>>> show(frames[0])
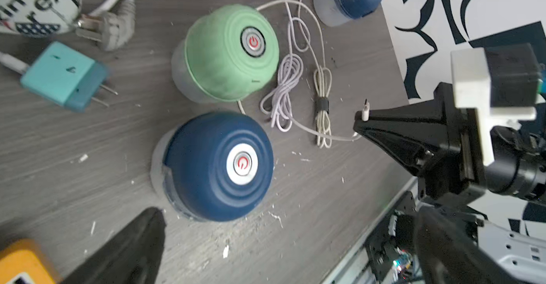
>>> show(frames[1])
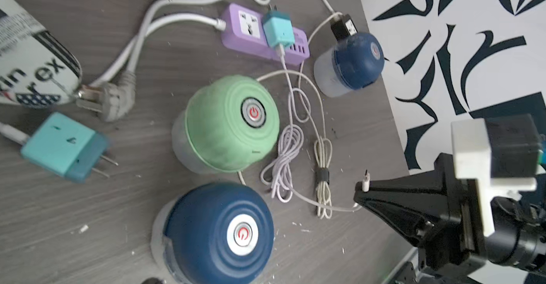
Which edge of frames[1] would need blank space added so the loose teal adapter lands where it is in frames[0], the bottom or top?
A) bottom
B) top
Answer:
A)
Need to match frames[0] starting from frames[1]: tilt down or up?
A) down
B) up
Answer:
A)
